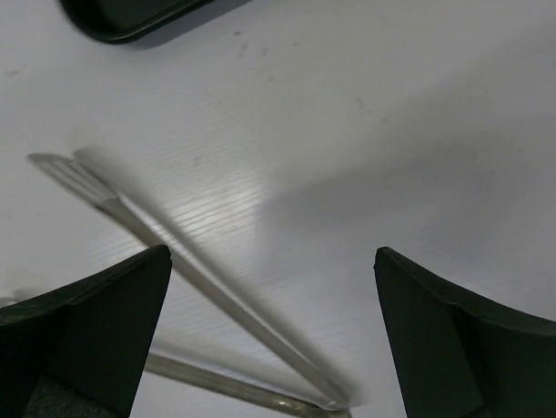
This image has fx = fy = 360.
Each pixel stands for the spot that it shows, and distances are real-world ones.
Operator: dist the spot at pixel 400,355 to the spot at pixel 54,219?
Robot: About 25.8cm
Operator: How far apart, point to point, are the spot at pixel 236,343 and the spot at pixel 429,155?
Robot: About 18.4cm
Operator: Need depth of the spot at pixel 316,98 from the camera.
Robot: About 23.2cm
Operator: How far does the spot at pixel 202,273 lie from the point of view of this shot?
Robot: About 25.3cm
